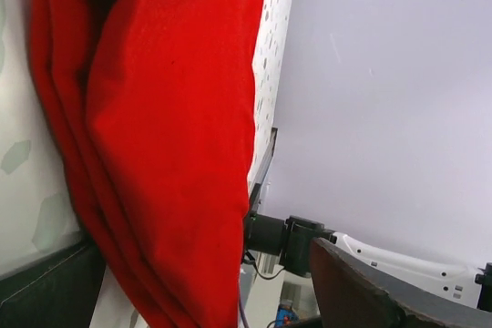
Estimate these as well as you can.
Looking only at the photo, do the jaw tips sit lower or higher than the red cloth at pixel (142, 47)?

lower

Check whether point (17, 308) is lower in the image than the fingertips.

yes

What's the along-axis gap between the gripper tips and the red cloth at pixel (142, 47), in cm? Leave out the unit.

2.9

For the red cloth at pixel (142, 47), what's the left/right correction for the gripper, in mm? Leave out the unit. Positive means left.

18

